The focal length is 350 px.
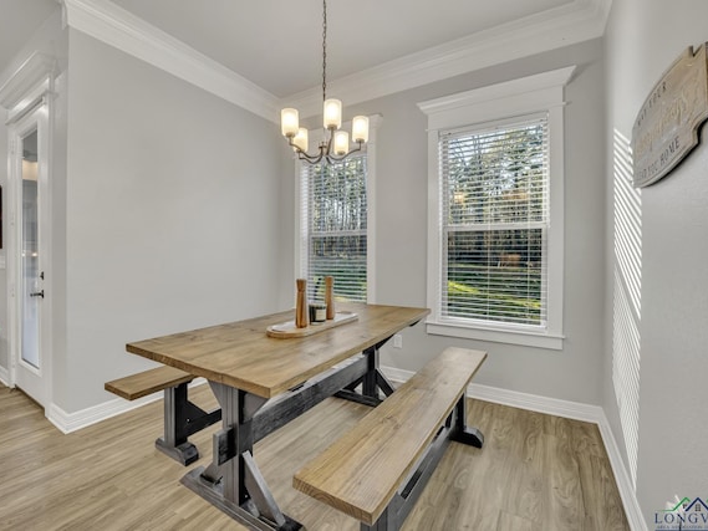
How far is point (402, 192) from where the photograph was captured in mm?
3275

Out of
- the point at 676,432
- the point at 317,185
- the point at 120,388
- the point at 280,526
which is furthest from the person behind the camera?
the point at 317,185

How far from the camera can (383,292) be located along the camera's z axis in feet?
11.1

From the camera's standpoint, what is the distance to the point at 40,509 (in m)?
1.62

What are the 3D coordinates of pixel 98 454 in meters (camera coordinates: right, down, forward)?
(-1.57, 1.16, 2.08)

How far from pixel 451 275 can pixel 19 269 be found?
3.75 meters

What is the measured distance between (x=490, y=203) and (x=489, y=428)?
5.67 feet

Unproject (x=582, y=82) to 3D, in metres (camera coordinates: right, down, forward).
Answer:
(1.67, -1.34, 2.59)

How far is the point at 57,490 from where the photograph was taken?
175 centimetres

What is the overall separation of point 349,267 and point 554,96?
226 cm

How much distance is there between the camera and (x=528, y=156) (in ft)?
9.09

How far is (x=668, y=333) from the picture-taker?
1249mm

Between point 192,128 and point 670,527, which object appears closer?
point 670,527

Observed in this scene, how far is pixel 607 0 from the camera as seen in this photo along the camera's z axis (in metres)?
2.31

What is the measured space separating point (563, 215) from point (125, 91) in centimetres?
345

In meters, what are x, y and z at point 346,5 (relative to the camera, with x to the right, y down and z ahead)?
(-0.05, -1.85, 2.47)

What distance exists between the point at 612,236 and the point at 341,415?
2.19 m

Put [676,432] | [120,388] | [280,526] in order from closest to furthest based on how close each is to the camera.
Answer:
[676,432] → [280,526] → [120,388]

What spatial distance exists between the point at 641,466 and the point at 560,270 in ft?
4.73

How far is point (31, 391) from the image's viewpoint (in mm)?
2780

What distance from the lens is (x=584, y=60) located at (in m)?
2.59

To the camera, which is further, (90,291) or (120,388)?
(90,291)

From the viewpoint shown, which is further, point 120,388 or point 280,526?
point 120,388
